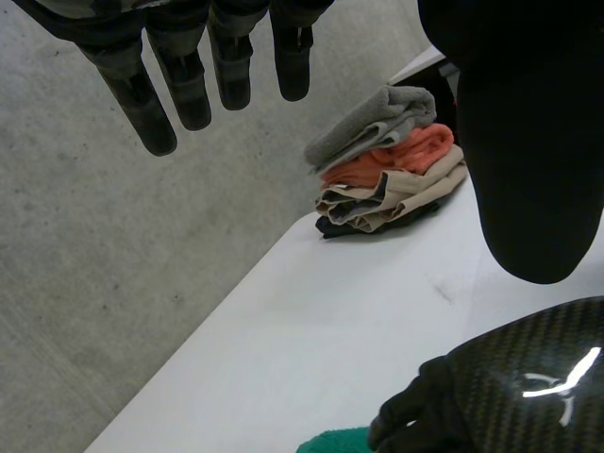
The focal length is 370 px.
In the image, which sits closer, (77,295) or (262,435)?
(262,435)

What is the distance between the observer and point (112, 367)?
2.051 ft

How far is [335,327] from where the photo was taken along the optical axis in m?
0.50

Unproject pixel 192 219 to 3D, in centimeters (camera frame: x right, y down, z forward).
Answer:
(-24.0, -2.2, 80.0)

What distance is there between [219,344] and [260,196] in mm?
438

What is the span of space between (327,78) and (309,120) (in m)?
0.24

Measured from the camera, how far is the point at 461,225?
0.56 meters

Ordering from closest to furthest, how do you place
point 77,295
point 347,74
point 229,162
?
point 77,295 < point 229,162 < point 347,74

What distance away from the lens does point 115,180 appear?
2.273 feet

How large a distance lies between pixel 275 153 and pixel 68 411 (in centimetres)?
74.2

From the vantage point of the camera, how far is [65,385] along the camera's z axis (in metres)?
0.57

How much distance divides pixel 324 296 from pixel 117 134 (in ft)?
1.65

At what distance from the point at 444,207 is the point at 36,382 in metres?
0.70

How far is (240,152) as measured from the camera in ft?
3.10

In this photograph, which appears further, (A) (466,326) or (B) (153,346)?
(B) (153,346)

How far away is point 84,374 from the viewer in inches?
23.30

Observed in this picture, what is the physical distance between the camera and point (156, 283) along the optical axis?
0.71 meters

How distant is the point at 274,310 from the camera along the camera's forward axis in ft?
2.08

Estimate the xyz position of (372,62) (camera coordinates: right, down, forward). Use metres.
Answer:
(0.309, -0.744, 1.643)

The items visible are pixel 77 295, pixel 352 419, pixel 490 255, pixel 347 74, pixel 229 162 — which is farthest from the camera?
pixel 347 74

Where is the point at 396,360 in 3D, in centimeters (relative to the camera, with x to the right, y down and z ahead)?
(9.9, 13.9, 39.0)

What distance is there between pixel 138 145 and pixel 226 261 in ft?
1.01

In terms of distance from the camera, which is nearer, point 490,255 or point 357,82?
point 490,255
